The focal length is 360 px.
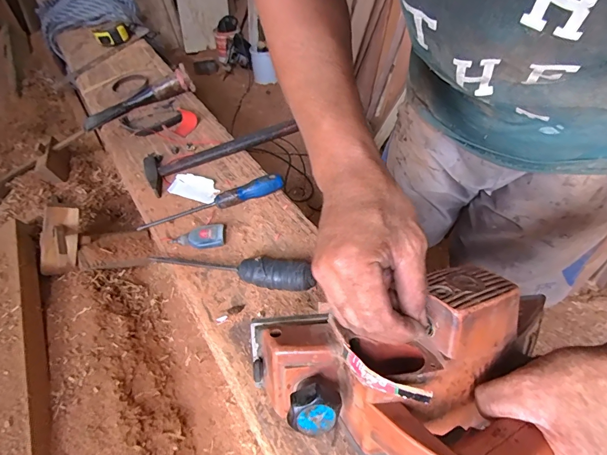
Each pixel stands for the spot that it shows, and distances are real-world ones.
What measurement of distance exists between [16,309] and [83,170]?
452 millimetres

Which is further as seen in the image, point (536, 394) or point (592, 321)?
point (592, 321)

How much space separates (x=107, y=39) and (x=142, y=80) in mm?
231

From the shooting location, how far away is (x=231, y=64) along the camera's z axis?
2443 millimetres

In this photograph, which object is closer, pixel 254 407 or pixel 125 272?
pixel 254 407

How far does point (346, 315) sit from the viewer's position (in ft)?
0.861

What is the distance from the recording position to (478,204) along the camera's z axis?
2.094 ft

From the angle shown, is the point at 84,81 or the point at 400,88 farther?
the point at 400,88

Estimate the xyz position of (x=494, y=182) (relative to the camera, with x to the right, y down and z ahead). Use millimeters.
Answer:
(277, -66, 527)

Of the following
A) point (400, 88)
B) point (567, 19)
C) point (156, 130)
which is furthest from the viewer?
point (400, 88)

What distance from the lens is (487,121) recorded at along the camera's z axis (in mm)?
458

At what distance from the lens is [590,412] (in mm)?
224

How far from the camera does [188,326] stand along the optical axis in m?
0.640

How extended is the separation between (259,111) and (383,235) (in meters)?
2.070

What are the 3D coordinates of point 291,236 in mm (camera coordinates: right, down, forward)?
(-17, 12, 515)

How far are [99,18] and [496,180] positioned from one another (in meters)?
1.171

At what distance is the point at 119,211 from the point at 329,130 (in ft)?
2.296

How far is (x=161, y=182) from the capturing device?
0.592 m

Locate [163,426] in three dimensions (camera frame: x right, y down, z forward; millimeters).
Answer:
(-200, 285, 520)

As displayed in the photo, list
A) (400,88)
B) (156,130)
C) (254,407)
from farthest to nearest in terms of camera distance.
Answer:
(400,88) → (156,130) → (254,407)

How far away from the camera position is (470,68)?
32.4cm

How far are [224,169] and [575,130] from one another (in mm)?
484

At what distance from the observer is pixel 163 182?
1.957 feet
